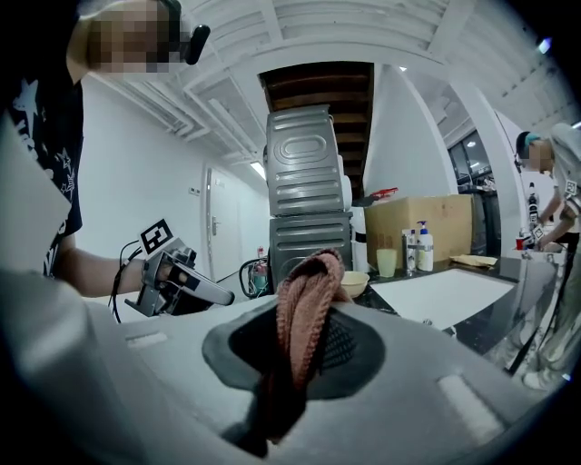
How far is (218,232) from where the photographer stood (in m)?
2.283

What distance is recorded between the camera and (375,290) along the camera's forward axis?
371 mm

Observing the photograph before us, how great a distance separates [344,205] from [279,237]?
0.452 metres

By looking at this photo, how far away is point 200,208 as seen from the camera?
6.345 ft

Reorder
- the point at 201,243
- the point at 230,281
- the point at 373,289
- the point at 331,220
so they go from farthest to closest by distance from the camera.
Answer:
the point at 230,281 → the point at 201,243 → the point at 331,220 → the point at 373,289

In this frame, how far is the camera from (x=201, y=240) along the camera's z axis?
1.942m

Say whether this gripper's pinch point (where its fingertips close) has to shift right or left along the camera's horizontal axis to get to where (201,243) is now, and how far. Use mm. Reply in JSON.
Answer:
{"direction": "left", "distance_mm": 1439}

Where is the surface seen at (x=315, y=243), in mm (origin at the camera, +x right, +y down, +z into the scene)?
(133, 85, 826)

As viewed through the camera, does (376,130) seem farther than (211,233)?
No

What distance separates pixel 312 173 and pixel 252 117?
1741mm

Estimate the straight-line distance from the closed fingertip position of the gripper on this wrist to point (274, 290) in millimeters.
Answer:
853

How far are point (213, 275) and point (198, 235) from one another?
0.709 meters

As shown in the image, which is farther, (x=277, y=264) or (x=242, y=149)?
(x=242, y=149)

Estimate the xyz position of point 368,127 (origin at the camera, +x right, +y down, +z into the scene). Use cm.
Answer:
(98.2, -135.2, 143.4)

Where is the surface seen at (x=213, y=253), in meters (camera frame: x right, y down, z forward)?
(-1.361, 0.408, 2.132)

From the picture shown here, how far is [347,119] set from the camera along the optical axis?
142.5 centimetres

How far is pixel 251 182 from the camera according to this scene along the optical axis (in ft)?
11.733

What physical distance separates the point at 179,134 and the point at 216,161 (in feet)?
2.977

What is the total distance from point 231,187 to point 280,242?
249.2cm

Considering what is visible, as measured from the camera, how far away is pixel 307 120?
0.839 m

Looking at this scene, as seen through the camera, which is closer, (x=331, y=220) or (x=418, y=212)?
(x=418, y=212)

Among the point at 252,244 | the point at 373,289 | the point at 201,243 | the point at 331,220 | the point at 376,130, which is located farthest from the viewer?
the point at 252,244

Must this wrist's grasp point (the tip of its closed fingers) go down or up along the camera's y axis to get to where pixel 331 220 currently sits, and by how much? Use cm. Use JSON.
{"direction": "up", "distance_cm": 11.2}

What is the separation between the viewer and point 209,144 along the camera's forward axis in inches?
80.20

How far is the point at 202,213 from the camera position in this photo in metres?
1.988

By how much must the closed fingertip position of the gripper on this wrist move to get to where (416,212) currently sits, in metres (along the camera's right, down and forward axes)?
(0.566, -0.135, 0.395)

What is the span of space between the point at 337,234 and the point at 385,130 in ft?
5.269
